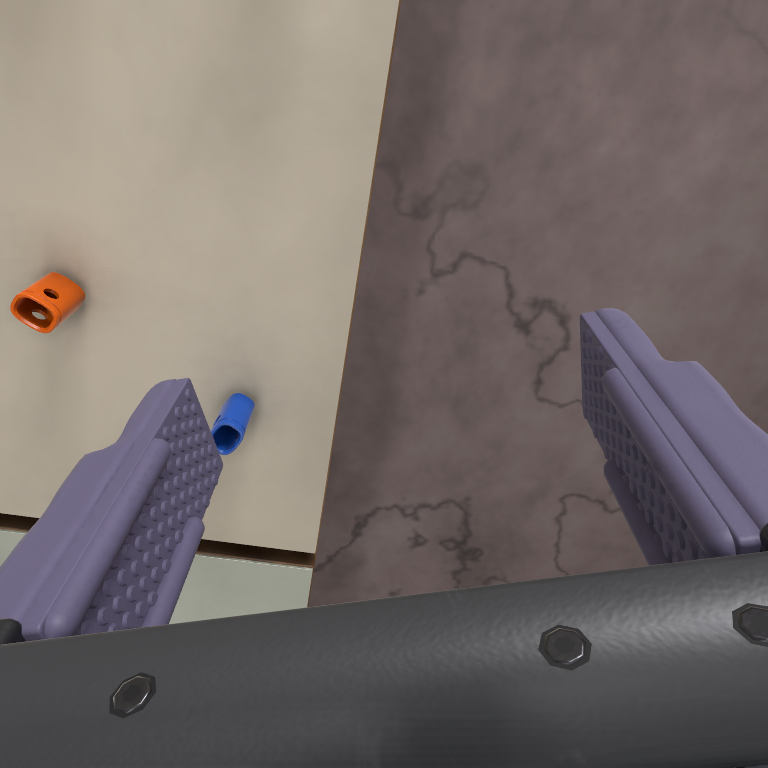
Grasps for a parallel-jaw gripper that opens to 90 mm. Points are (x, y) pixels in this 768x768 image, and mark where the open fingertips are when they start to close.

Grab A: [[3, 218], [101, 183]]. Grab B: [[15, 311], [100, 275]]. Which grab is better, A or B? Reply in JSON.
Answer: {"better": "B", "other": "misses"}

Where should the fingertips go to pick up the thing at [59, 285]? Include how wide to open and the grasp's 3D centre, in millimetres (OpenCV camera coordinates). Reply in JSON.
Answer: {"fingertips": [[25, 252], [92, 332]], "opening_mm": 55, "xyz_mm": [-186, -52, 350]}

